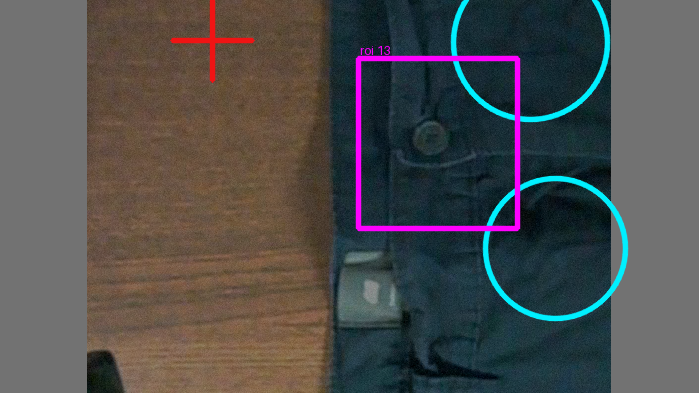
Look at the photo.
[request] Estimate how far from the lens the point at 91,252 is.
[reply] 12 inches
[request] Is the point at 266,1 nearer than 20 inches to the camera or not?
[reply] yes
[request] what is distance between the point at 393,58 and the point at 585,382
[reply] 7 inches
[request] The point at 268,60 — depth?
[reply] 13 inches
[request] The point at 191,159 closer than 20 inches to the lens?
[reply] yes
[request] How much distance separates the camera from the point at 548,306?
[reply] 12 inches
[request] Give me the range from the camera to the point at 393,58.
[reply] 12 inches
